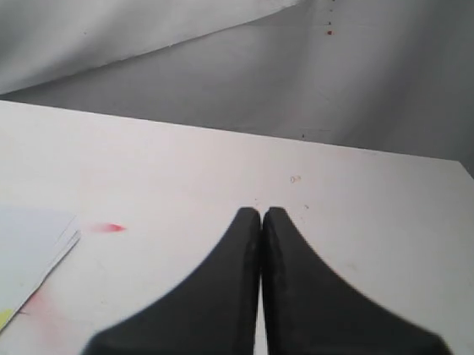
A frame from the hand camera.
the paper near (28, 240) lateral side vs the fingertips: left
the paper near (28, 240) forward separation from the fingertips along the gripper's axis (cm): 24.1
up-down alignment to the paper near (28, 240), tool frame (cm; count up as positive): -15.1
